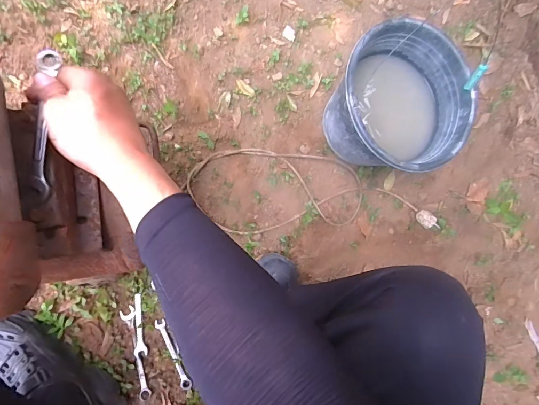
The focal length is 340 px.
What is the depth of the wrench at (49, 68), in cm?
33.0
